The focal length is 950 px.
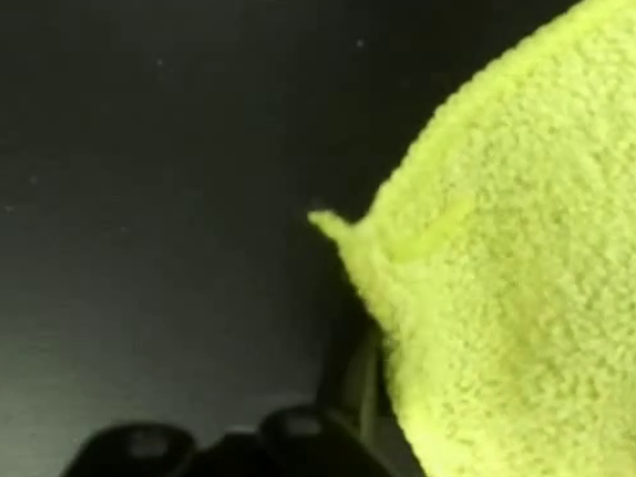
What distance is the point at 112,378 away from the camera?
0.544 feet

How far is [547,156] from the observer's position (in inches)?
5.95

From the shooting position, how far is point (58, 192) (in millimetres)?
163

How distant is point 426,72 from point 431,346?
4.5 cm

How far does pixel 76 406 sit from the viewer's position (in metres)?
0.167

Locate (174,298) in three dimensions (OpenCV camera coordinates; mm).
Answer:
(-24, 10, 163)

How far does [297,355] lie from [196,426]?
22mm

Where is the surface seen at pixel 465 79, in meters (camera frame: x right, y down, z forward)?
(0.024, -0.026, 0.152)

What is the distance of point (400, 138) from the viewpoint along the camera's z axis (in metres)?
0.154

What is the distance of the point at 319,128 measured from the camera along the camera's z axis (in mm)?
156

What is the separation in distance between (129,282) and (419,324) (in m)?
0.050

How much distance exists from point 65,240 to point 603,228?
90mm

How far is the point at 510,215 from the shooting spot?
0.501ft

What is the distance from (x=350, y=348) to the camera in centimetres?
14.7

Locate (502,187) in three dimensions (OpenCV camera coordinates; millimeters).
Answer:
(30, -8, 152)

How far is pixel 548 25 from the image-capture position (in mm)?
149
